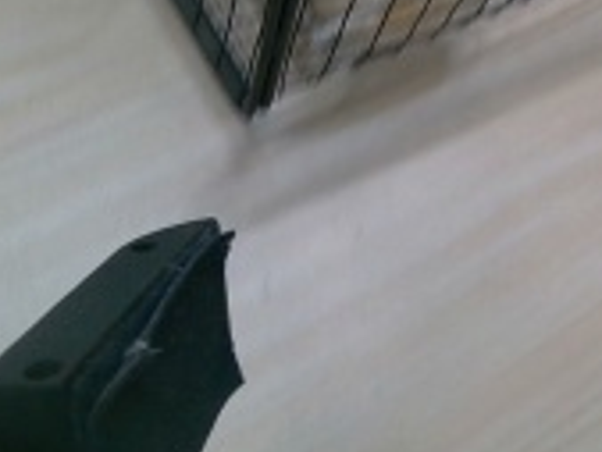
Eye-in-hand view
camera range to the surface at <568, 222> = 9 in
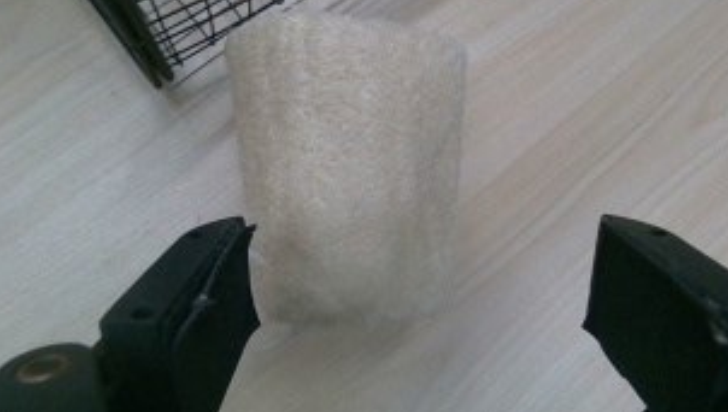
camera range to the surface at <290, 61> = 5 in
